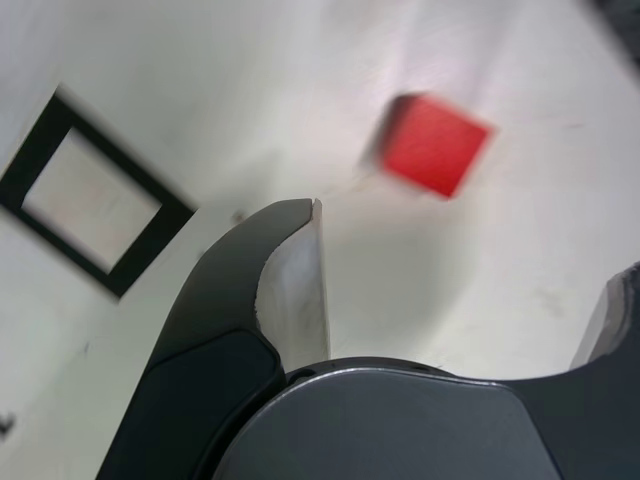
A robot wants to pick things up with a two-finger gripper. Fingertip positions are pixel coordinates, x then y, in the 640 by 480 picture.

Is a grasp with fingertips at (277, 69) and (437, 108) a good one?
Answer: No

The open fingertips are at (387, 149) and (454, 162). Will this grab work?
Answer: No

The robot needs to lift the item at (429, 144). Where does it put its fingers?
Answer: [[373, 117], [476, 168]]

